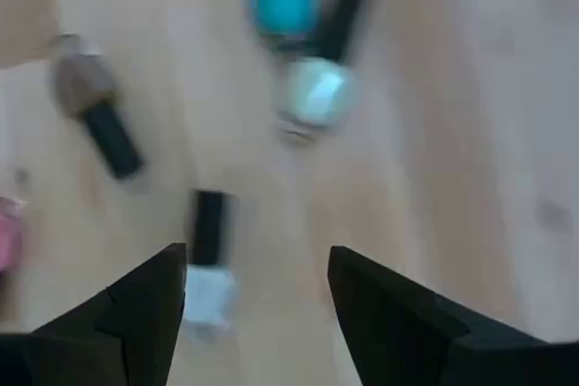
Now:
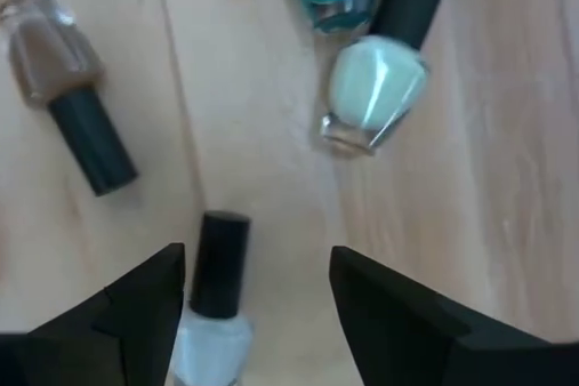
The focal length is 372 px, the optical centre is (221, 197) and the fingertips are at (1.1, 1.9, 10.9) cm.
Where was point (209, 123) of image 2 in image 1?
[199, 123]
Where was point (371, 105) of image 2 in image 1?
[310, 106]
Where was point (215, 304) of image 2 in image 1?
[206, 256]
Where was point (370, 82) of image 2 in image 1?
[308, 89]
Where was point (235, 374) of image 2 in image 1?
[223, 312]
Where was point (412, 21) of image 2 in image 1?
[335, 44]
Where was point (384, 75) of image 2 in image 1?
[317, 84]
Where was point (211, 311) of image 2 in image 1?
[203, 261]
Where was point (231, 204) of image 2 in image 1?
[217, 183]
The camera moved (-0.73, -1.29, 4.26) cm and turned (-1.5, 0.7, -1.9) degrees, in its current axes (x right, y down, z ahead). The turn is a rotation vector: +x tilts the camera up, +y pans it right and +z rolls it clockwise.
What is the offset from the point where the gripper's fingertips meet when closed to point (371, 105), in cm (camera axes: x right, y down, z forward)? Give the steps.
In image 1: (310, 106)
Lens distortion: small
Without the rotation = (310, 106) rotated by (1.5, -0.7, 1.9) degrees = (309, 99)
Shift in x = 309 - 371 = -62 px
Pixels from centre = 309 - 221 = 88 px
Depth = (focal length * move right - pixels from centre * move ahead) / shift = (372 * (-0.73) - 88 * 4.26) / (-62) = (-271.56 - 374.88) / (-62) = -646.44 / (-62) = 10.4 cm
Right of the camera = (x - centre x) * depth / focal length = (371 - 221) * 10.4 / 372 = 4.2 cm
Down from the camera = (y - centre y) * depth / focal length = (105 - 197) * 10.4 / 372 = -2.6 cm
Offset = (right, down, depth) - fingertips = (4.2, -2.6, 10.4) - (1.1, 1.9, 10.9) = (3.1, -4.5, -0.5) cm
Would closing now pinch that exact spot? no
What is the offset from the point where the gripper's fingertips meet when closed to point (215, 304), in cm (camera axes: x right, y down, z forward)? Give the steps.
In image 1: (206, 256)
Lens distortion: small
Without the rotation = (206, 256) rotated by (1.5, -0.7, 1.9) degrees = (200, 245)
Shift in y = 245 - 304 = -59 px
Pixels from centre = 245 - 197 = 48 px
Depth = (focal length * move down - pixels from centre * move ahead) / shift = (372 * (-1.29) - 48 * 4.26) / (-59) = (-479.88 - 204.48) / (-59) = -684.36 / (-59) = 11.6 cm
Right of the camera = (x - centre x) * depth / focal length = (215 - 221) * 11.6 / 372 = -0.2 cm
Down from the camera = (y - centre y) * depth / focal length = (304 - 197) * 11.6 / 372 = 3.3 cm
Offset = (right, down, depth) - fingertips = (-0.2, 3.3, 11.6) - (1.1, 1.9, 10.9) = (-1.3, 1.4, 0.7) cm
Would closing now pinch that exact spot? maybe
